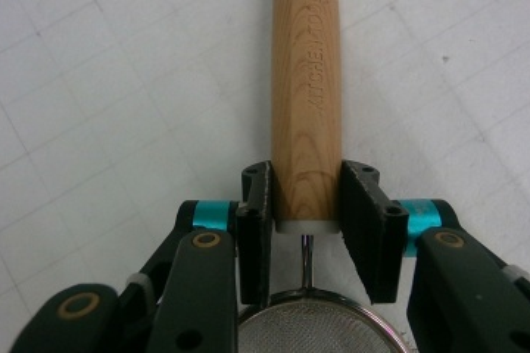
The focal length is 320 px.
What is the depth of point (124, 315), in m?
0.057
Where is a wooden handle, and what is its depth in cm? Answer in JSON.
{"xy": [305, 43], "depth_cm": 9.2}
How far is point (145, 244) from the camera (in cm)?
11.3
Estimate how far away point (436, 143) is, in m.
0.116
